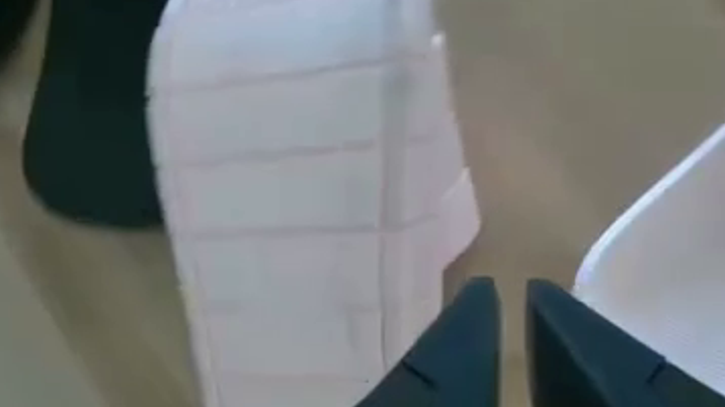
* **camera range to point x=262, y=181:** 22 centimeters
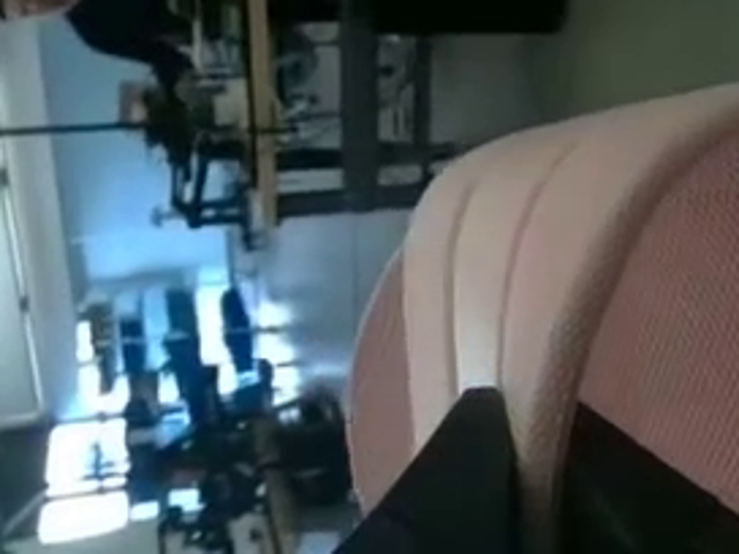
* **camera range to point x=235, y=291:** 469 centimeters
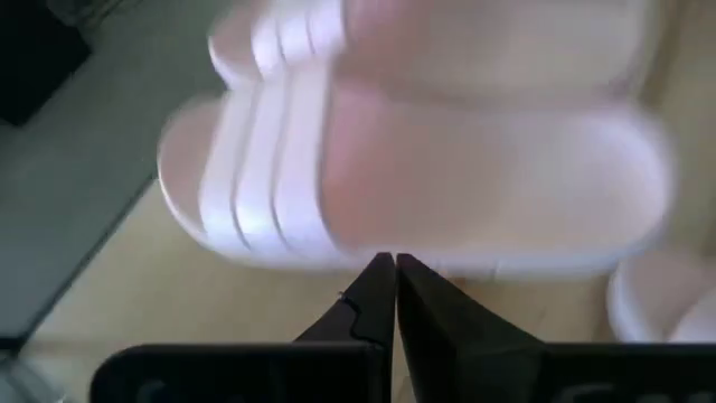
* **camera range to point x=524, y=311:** 27 centimeters
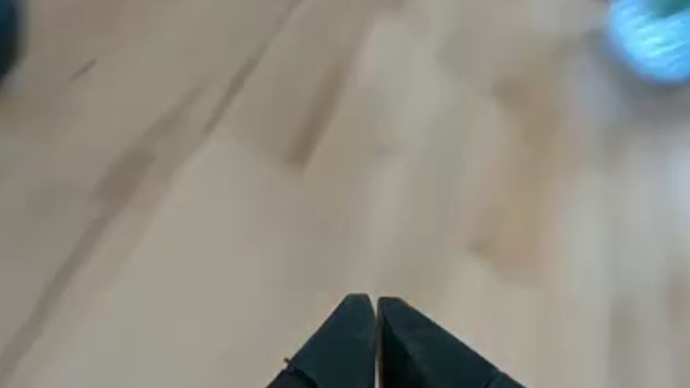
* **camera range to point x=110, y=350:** 17 centimeters
